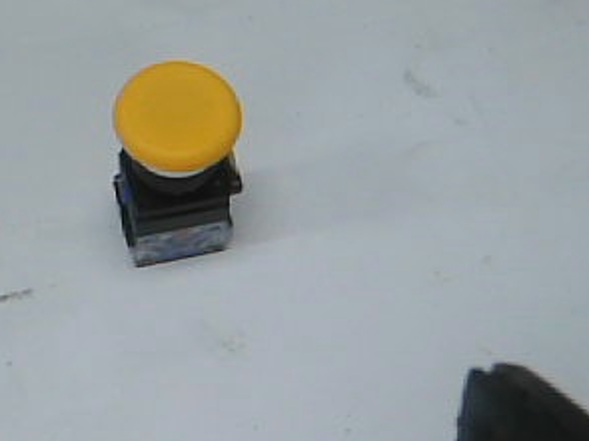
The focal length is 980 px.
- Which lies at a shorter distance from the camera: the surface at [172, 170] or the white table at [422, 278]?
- The nearer one is the surface at [172, 170].
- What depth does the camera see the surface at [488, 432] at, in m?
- About 0.107 meters from the camera.
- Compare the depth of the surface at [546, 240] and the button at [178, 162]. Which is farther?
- The more distant is the surface at [546, 240].
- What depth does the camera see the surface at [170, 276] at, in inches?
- The depth is 13.4 inches.
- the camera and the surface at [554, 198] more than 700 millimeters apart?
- No.
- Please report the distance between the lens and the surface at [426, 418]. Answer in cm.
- Roughly 33.0 centimeters.
